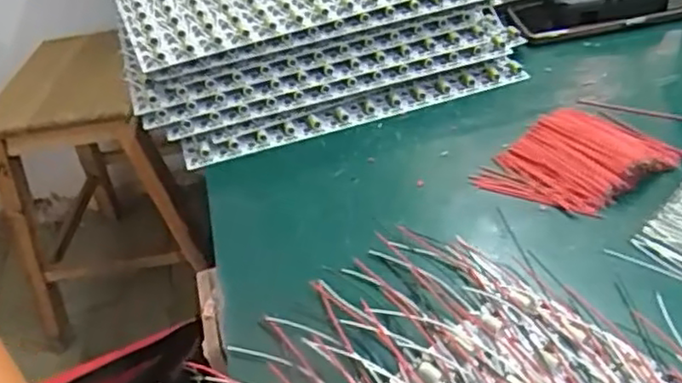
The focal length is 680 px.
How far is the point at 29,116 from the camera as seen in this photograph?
1111mm

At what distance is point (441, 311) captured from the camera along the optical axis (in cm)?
36.9

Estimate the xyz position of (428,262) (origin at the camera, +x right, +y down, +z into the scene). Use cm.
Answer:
(5.3, 4.2, 40.0)

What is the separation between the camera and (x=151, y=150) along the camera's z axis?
1.204m

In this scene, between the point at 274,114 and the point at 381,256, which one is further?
the point at 274,114

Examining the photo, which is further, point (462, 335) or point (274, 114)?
point (274, 114)

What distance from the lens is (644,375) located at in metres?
0.312

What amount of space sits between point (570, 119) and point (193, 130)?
28.4 centimetres

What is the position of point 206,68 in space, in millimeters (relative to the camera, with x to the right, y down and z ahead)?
(-105, -97, 541)

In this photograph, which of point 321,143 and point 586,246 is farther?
point 321,143

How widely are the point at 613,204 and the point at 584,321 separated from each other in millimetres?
113

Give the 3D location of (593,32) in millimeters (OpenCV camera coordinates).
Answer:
(229, -144, 602)

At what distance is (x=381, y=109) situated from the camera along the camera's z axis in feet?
1.815

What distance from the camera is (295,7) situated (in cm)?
58.1

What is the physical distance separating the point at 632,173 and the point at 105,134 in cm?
90.9

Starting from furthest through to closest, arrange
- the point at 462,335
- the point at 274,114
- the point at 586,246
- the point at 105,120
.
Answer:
the point at 105,120, the point at 274,114, the point at 586,246, the point at 462,335

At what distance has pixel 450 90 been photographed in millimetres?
562

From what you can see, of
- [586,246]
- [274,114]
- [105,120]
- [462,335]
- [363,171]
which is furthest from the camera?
[105,120]

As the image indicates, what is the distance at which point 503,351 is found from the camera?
0.334 m

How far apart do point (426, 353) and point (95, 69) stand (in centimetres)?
98.3

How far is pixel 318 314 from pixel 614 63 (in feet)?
1.248

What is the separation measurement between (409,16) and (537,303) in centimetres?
29.9

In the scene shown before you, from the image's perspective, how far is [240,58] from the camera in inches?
21.41
